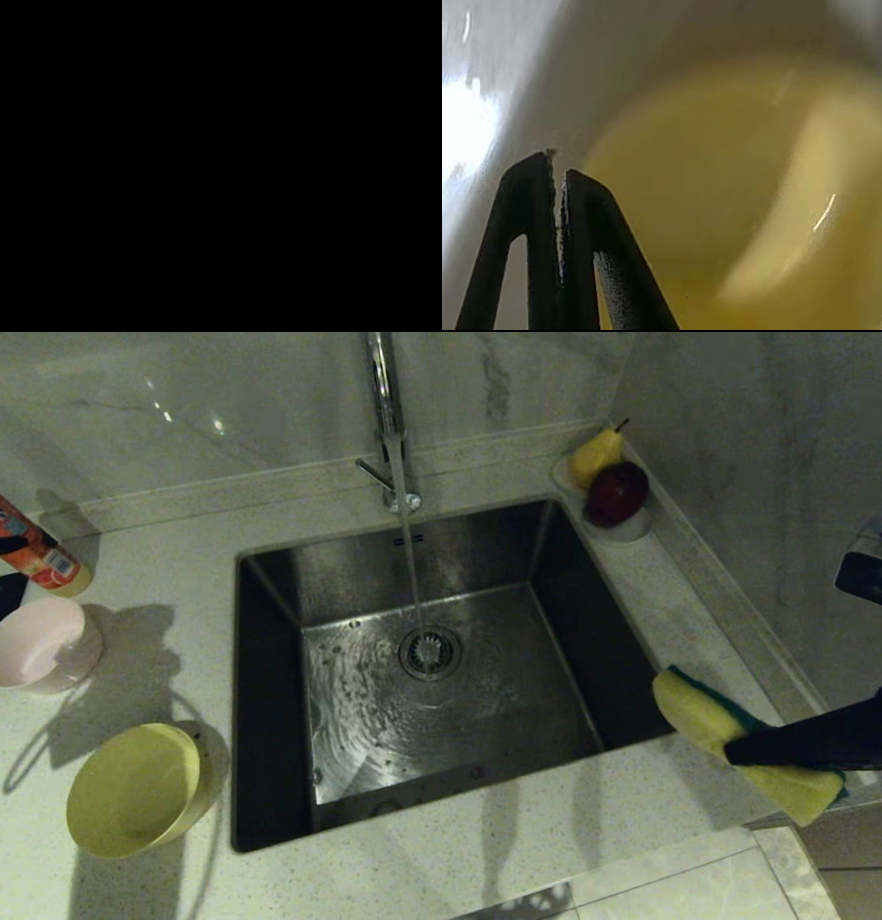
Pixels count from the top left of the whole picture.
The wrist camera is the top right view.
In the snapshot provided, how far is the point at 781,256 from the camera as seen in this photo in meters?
0.288

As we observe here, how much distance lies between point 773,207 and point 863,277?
0.039 m

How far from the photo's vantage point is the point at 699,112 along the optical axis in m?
0.264

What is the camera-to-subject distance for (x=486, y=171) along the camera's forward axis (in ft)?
0.884

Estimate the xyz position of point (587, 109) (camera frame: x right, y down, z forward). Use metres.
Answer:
(-0.028, -0.021, 0.268)

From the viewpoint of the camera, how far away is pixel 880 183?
26.2cm

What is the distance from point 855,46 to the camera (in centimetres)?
27.7

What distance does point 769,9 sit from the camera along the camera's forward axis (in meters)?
0.268

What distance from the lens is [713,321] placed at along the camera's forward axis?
282mm

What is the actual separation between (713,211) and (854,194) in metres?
0.048

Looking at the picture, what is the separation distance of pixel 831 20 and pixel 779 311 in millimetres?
108

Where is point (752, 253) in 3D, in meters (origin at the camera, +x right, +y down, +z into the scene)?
(0.033, 0.034, 0.288)

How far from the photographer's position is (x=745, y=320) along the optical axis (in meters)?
0.283

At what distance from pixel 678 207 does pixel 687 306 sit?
0.131ft
